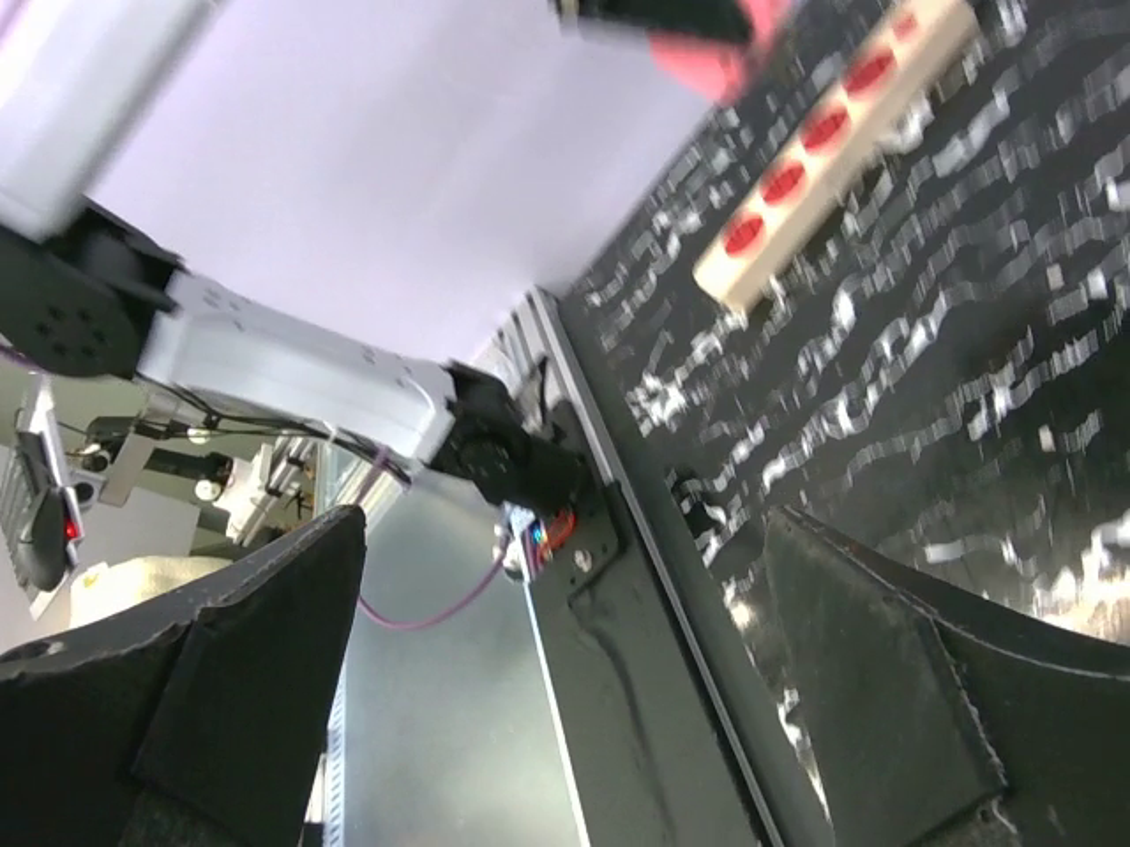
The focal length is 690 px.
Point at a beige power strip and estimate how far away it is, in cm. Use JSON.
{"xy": [920, 36], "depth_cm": 45.7}
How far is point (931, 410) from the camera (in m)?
0.379
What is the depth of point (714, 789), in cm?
39.1
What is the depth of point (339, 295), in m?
0.791
